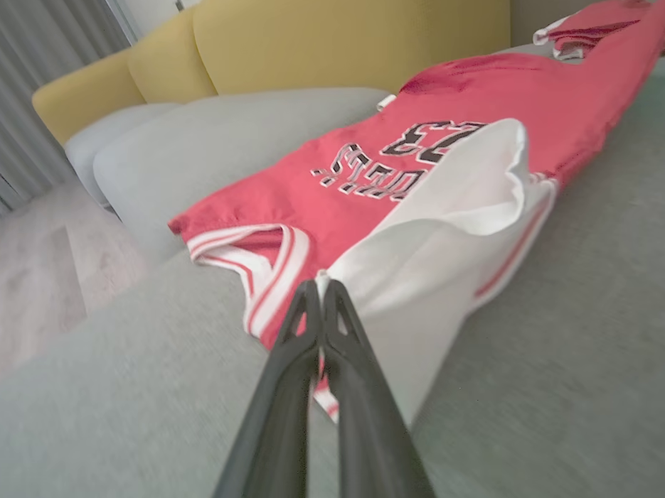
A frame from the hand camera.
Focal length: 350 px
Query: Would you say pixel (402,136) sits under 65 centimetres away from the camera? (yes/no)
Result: yes
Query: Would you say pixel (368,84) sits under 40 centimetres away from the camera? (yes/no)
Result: no
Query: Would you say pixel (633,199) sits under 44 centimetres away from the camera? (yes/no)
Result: yes
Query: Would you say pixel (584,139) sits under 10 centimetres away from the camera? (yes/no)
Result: no
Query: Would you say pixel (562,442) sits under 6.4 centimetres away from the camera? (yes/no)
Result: no
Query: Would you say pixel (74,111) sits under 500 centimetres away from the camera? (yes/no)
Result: yes
